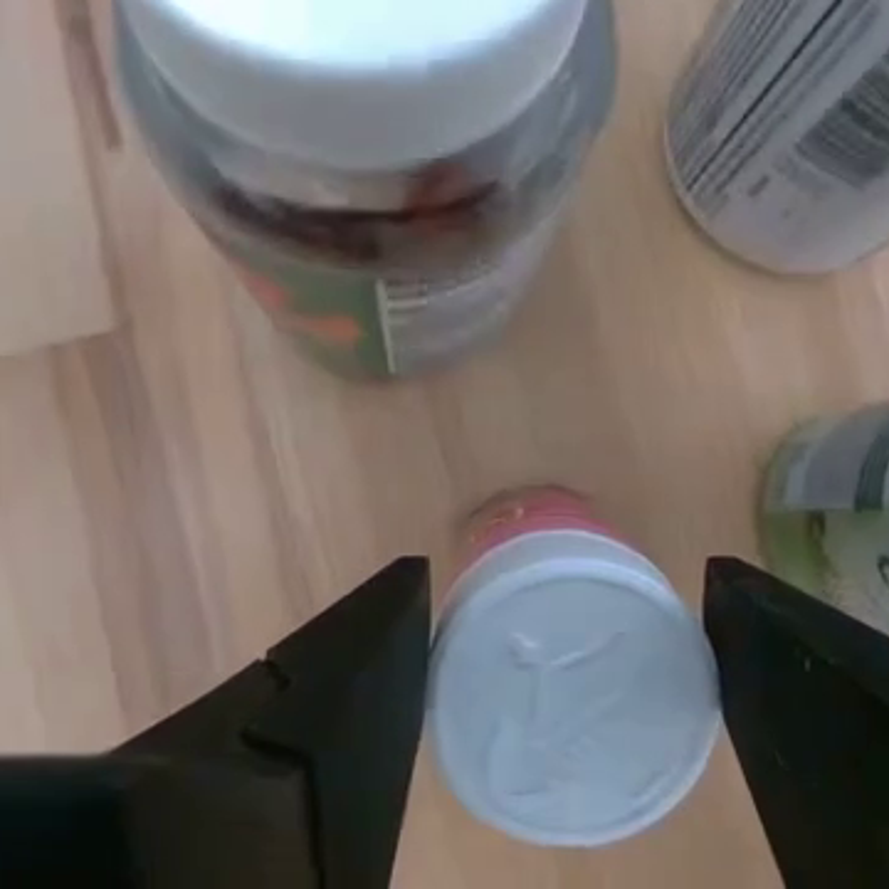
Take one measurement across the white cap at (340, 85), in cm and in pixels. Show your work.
Real span ~ 3.7 cm
Edge pixels: (171, 85), (544, 85)
Span in pixels = 544 - 171 = 373 px
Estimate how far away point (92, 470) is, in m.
0.219
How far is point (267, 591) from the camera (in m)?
0.220
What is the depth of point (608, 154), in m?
0.191
